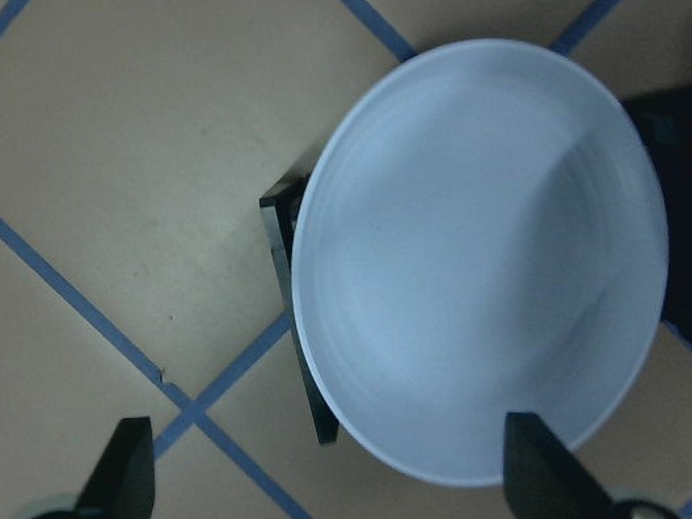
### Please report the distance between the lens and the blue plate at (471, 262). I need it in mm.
308 millimeters.

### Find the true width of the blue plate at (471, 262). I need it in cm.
16.7 centimeters.

